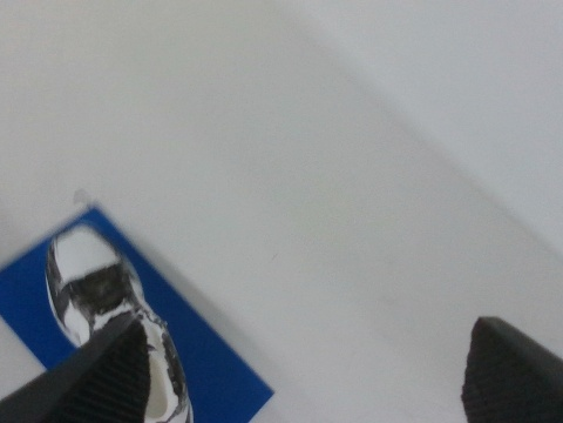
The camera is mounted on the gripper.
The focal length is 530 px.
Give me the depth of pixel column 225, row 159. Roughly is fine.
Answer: It's roughly 0.48m from the lens.
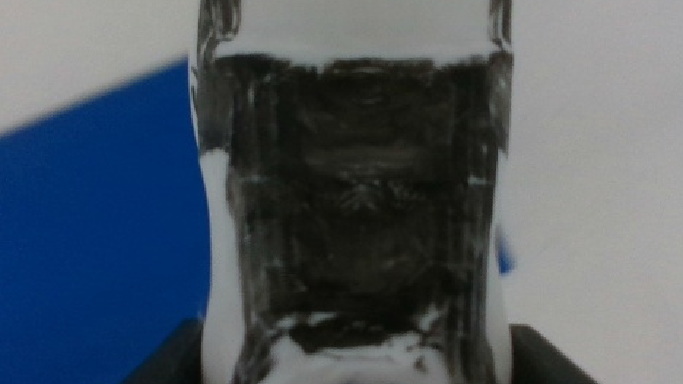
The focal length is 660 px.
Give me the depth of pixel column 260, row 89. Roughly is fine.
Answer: It's roughly 0.09m from the lens.
